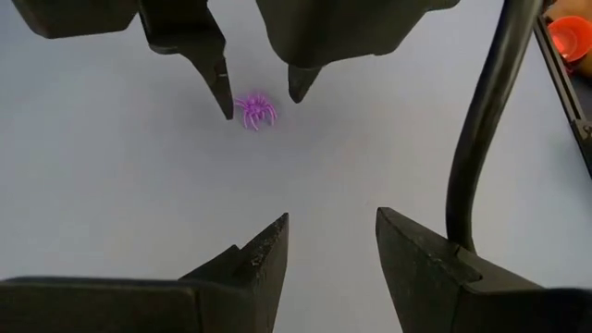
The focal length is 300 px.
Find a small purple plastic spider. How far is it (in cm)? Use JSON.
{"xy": [257, 109], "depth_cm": 21.0}
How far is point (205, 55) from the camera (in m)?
0.134
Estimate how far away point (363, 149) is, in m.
0.217
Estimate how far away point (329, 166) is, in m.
0.205
